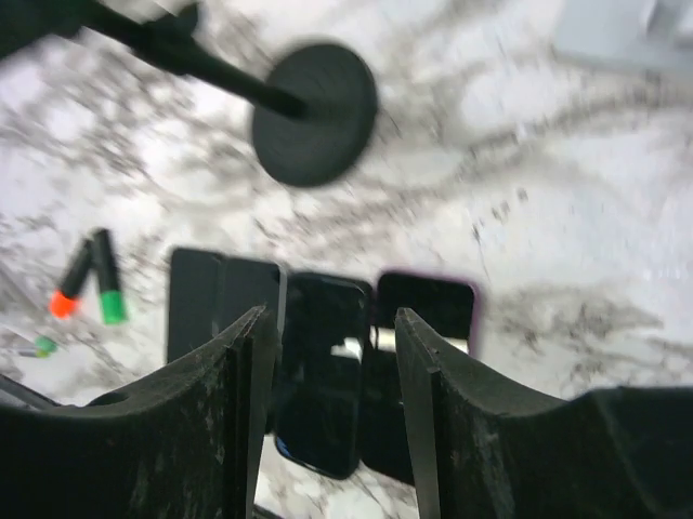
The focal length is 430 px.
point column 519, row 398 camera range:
0.069m
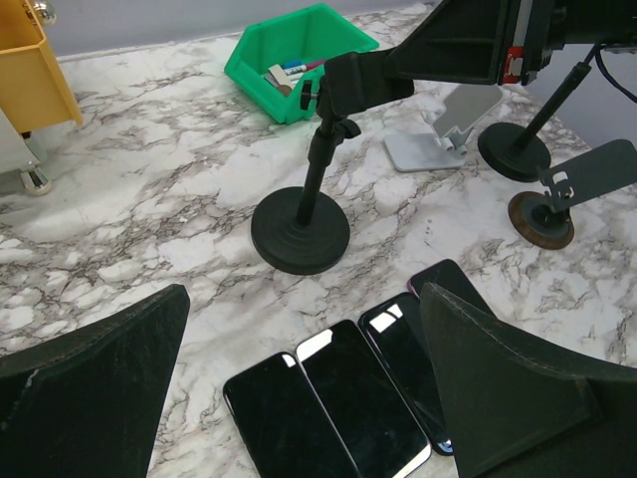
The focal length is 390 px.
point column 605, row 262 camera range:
0.517m
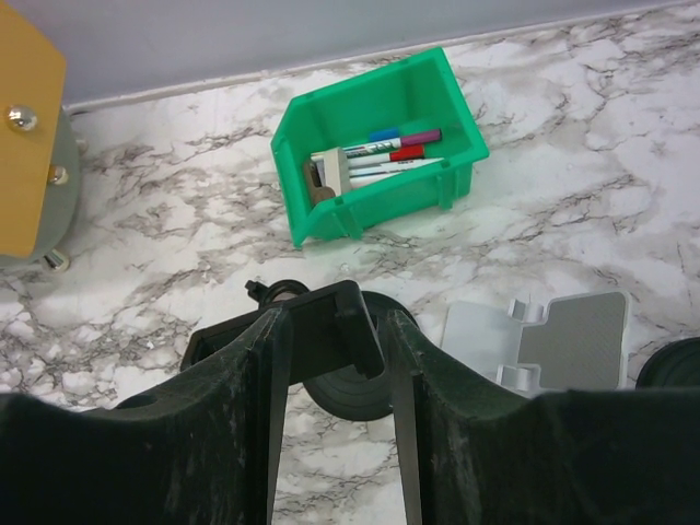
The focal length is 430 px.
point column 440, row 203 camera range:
0.387m
